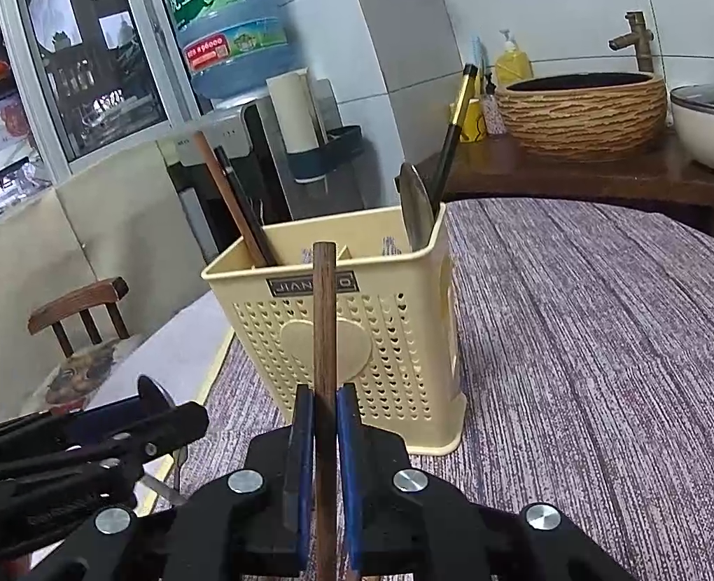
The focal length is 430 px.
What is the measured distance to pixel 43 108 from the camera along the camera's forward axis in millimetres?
757

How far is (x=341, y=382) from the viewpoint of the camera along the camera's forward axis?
0.263 m

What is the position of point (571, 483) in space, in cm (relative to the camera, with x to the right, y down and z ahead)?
(13.5, 11.9, 22.5)

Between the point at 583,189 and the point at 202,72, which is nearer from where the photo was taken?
the point at 583,189

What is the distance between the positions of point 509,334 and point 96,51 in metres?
1.193

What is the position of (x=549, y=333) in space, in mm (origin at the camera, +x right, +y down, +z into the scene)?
(169, 38, 352)

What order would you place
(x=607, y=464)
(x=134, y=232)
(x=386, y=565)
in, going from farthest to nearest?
(x=134, y=232) → (x=607, y=464) → (x=386, y=565)

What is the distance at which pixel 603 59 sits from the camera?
2.792 ft

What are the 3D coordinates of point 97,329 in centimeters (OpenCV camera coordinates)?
(-58.6, 8.9, 84.9)

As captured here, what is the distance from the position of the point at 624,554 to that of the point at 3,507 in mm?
280

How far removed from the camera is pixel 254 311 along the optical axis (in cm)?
25.2

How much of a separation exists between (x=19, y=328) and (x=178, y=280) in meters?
0.449

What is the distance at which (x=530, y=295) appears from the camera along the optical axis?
410mm

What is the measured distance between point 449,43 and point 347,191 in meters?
0.537

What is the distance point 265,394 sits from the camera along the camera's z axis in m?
0.382

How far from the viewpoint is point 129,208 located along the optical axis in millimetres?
956

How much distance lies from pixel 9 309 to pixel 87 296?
0.759 ft

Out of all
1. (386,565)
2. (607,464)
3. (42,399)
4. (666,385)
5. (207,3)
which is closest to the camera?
(386,565)

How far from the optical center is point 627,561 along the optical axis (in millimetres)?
166

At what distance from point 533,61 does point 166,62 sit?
1.000 m

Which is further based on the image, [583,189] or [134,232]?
[134,232]

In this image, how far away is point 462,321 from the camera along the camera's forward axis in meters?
0.403

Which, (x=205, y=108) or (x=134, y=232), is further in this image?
(x=205, y=108)
